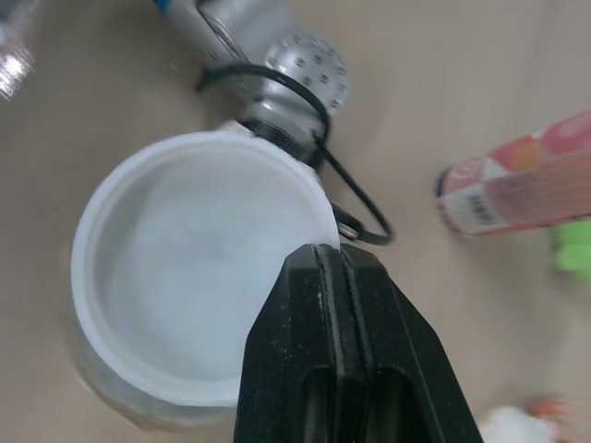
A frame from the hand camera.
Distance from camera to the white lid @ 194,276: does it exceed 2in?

yes

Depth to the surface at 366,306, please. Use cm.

6.5cm

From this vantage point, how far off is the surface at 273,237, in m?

0.111m

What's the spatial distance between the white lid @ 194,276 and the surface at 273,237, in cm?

2.7cm

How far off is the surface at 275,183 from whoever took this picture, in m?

0.107m

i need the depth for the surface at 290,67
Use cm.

20.2cm

